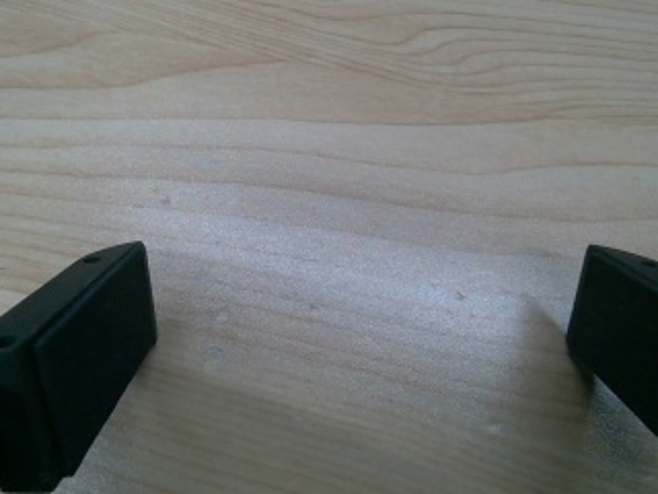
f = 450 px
(1) What's the 3D distance the spot at (x=216, y=186) to the spot at (x=414, y=108)? Report lengths in inches. Number only.
Solution: 2.3
(2) What's the range from the camera to the spot at (x=414, y=108)? Report lengths in inches. Number only.
Solution: 4.9
(3) Let me know the depth of the spot at (x=478, y=412). Report lengths in inches. Number only.
Solution: 3.6
